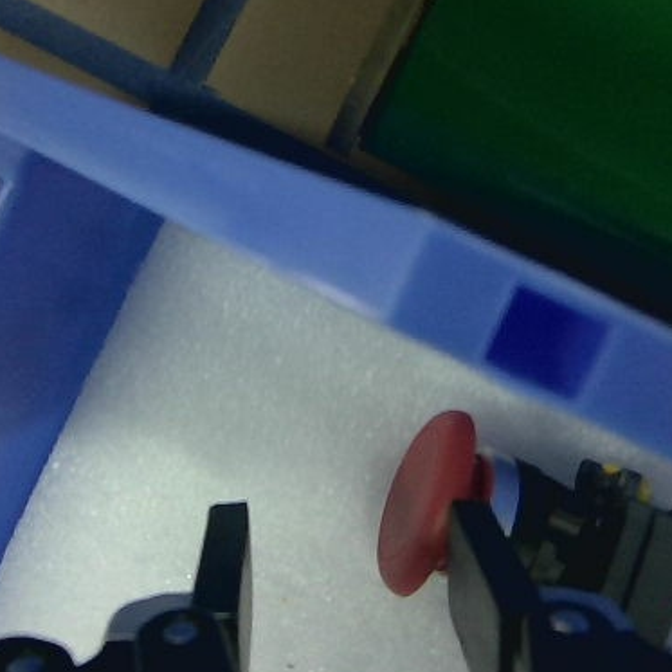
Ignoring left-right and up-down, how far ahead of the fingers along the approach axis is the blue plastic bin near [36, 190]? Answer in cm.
about 0.8 cm
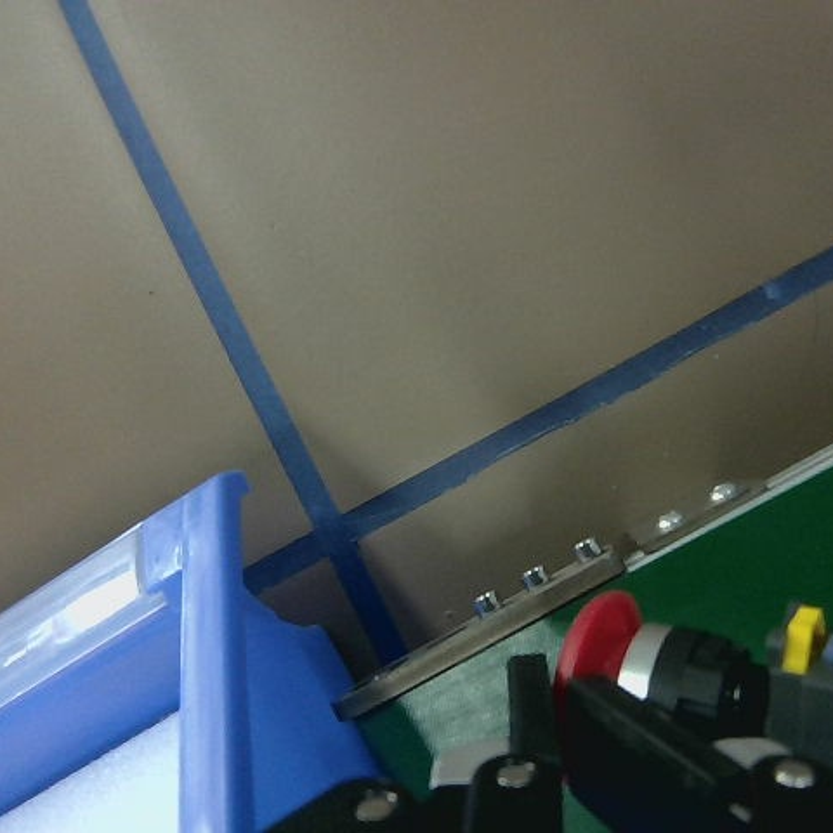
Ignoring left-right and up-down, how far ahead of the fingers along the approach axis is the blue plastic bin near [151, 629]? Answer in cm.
about 4.8 cm
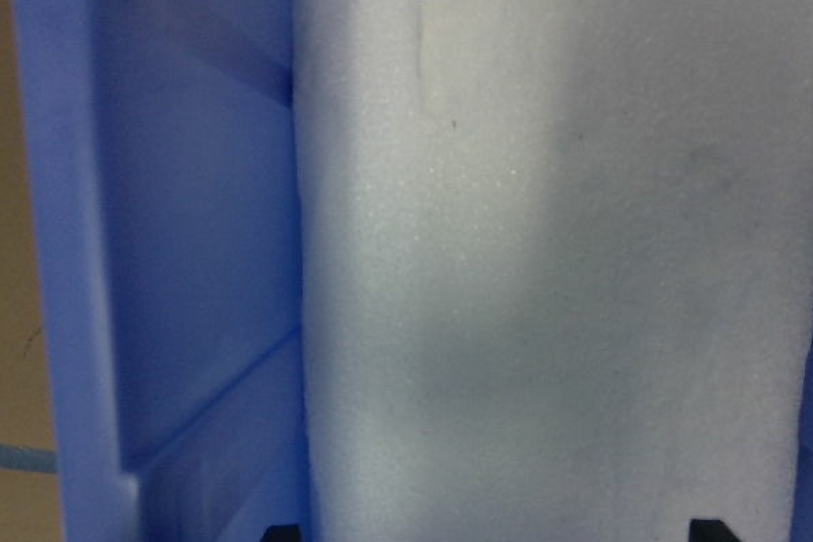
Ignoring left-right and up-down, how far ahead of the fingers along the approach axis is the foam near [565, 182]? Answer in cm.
about 5.5 cm
